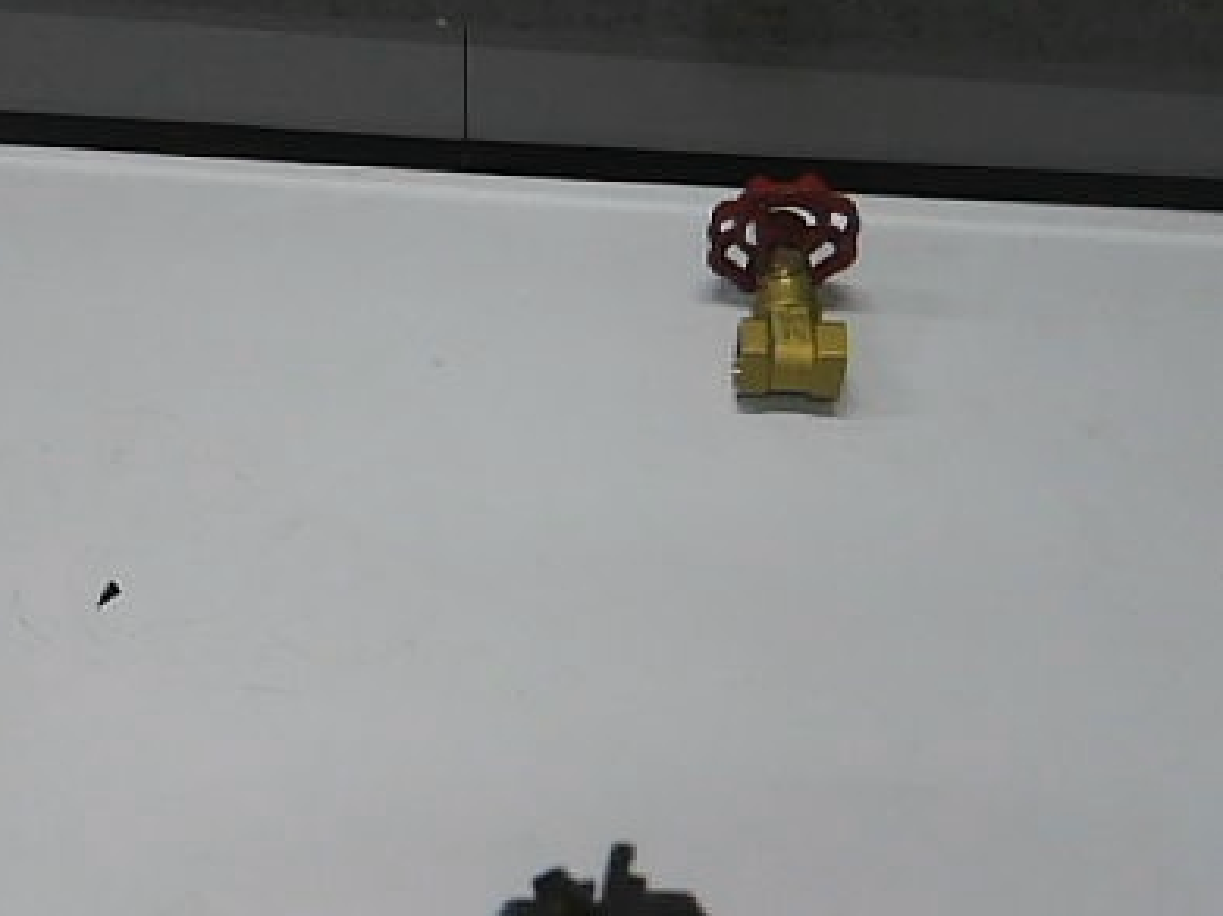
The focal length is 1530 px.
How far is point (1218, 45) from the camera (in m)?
0.540
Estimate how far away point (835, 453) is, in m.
0.487
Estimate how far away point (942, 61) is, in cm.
55.2
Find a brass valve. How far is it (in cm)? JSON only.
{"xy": [785, 236], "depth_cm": 51.4}
